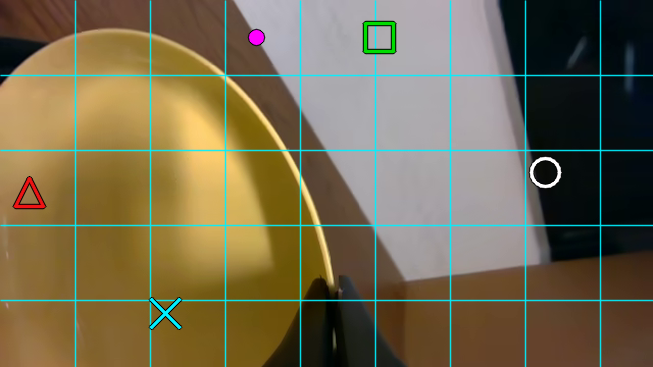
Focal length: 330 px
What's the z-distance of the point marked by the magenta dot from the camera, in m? 0.582
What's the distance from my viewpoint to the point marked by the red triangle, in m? 0.127
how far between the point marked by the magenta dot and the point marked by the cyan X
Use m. 0.552
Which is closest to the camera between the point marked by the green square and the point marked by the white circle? point marked by the green square
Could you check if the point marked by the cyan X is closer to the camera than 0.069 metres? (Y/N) N
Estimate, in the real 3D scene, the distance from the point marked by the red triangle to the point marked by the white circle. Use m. 0.788
